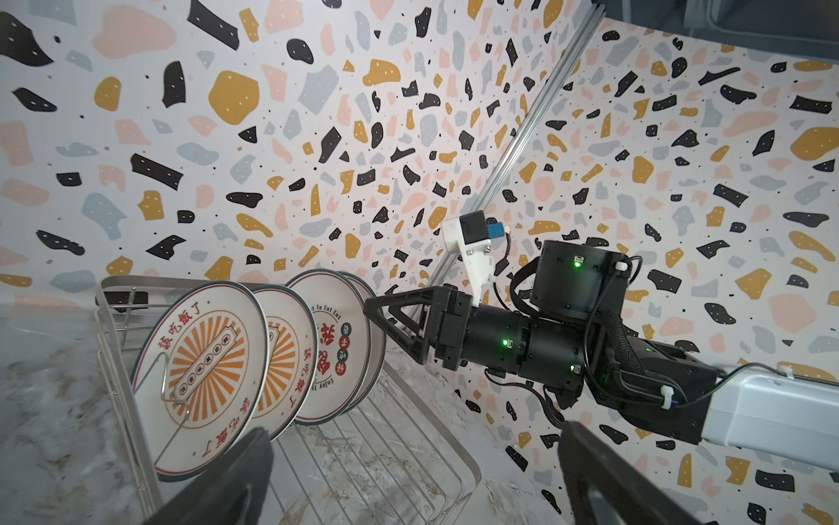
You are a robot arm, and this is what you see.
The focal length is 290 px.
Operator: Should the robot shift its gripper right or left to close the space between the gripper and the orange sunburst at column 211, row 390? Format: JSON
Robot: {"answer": "left"}
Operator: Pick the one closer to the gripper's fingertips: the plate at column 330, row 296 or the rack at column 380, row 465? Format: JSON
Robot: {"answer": "plate"}
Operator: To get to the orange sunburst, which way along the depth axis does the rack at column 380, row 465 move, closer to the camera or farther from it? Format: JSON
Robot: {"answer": "closer"}
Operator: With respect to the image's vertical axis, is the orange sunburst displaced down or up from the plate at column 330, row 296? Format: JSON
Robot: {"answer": "down"}
